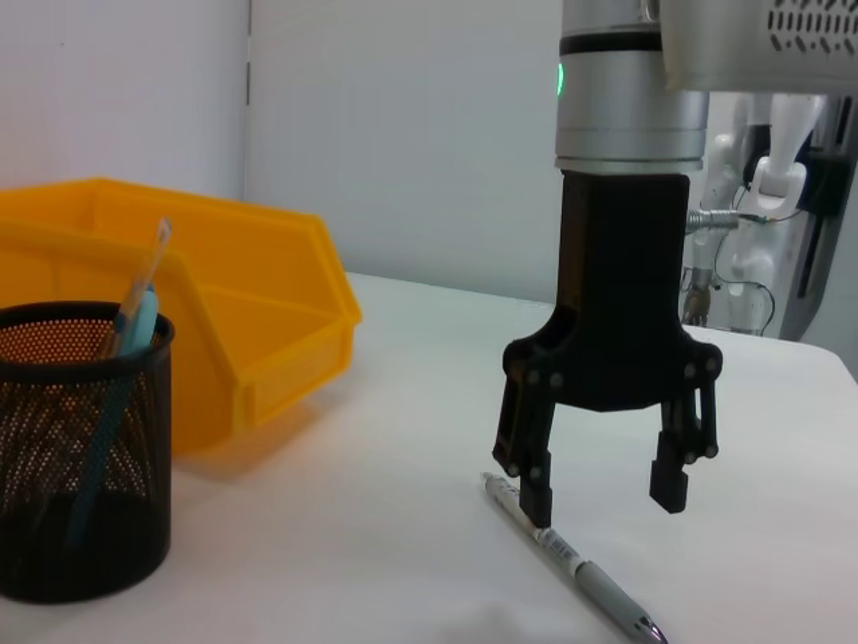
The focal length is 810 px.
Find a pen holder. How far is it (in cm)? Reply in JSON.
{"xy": [60, 392], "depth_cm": 30.3}
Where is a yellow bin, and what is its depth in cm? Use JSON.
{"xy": [255, 294], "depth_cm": 54.2}
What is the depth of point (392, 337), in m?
0.68
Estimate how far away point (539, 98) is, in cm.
79.3
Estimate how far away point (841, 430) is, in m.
0.58
